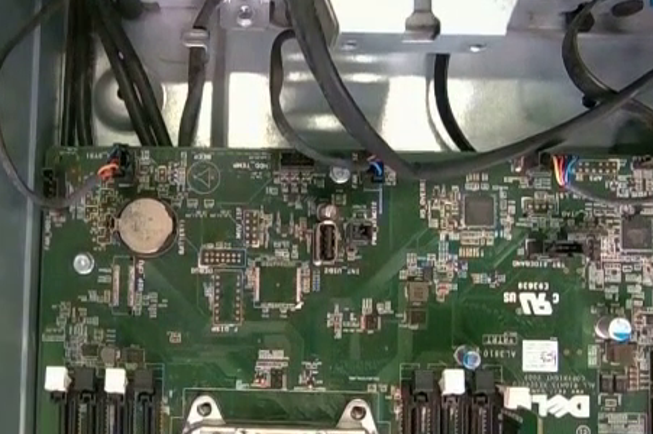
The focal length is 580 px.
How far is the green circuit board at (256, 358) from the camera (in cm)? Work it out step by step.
True size ≈ 22.5 cm
Edge pixels: (39, 346), (650, 382)
Apparent size = √((650 - 39)² + (382 - 346)²) = 612 px
Depth = focal length × true size / apparent size = 580 × 22.5 / 612 = 21.3 cm
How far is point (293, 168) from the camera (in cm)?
21.2
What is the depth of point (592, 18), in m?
0.229
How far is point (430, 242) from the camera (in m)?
0.212
